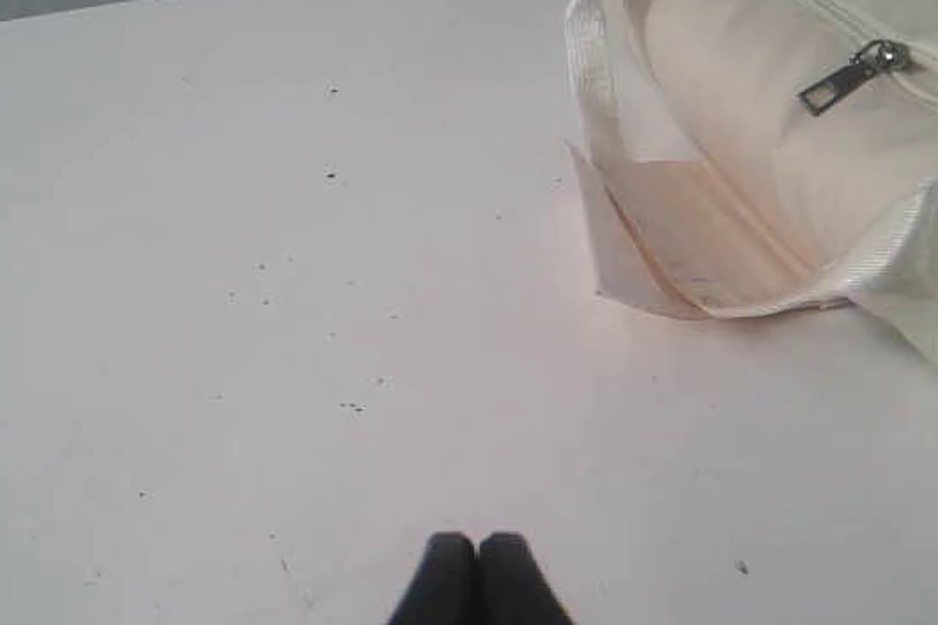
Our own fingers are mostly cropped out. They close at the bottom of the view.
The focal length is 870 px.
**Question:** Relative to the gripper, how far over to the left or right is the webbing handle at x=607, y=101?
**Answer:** right 0.073 m

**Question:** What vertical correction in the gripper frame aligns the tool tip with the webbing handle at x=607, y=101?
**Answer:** up 0.041 m

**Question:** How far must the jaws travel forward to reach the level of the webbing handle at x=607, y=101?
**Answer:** roughly 0.367 m

